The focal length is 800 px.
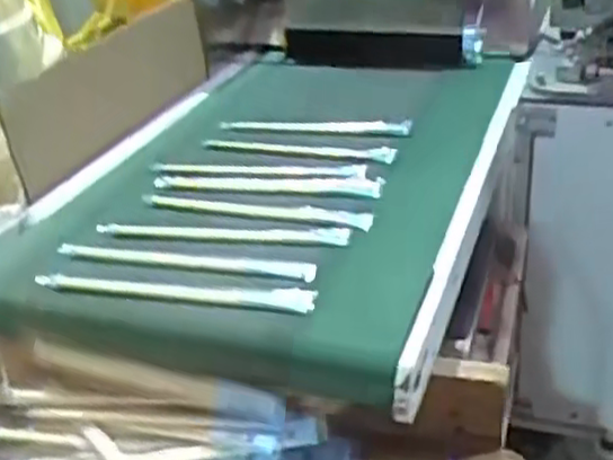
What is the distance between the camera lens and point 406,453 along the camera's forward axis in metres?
0.637

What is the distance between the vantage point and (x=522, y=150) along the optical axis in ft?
3.184

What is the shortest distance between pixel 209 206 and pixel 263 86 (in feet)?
1.532

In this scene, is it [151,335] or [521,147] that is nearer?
[151,335]

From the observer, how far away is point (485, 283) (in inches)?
35.24

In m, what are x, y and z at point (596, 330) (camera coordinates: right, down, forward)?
(0.384, 0.133, 1.067)

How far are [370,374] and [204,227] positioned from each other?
243 mm

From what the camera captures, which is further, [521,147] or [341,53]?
[341,53]

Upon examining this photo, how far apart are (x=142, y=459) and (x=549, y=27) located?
74.5 centimetres

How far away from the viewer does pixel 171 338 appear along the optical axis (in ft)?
2.029

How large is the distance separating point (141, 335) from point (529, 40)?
73.2 cm

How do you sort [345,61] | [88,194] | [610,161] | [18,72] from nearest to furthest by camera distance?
[88,194]
[610,161]
[345,61]
[18,72]

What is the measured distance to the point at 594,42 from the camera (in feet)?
3.175

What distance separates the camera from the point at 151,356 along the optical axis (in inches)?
24.80

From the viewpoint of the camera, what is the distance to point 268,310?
0.611 meters

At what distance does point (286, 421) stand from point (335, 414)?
0.073m

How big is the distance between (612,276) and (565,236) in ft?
0.279

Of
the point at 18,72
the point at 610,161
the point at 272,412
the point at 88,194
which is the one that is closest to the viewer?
the point at 272,412

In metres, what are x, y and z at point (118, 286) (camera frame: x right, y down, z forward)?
(-0.148, 0.045, 0.633)

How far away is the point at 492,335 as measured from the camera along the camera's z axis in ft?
2.848

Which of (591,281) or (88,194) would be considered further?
(591,281)

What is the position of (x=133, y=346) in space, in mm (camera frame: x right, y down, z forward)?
(-136, 92, 630)

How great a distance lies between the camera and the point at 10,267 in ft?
2.275
